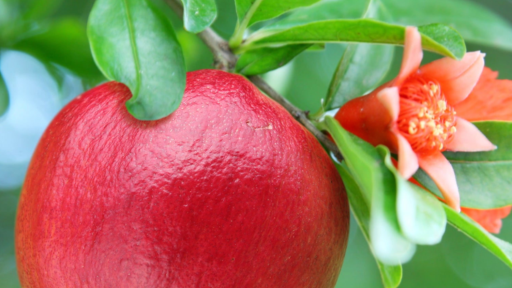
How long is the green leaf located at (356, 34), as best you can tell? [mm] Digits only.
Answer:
48
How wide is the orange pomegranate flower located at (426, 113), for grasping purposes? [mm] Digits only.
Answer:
39
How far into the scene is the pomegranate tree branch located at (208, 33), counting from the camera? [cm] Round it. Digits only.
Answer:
25
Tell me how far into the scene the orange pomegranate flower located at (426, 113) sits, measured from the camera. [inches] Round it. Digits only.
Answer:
8
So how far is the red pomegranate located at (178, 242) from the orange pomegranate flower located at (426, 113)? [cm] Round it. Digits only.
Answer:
6
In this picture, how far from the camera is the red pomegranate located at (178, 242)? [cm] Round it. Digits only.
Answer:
21
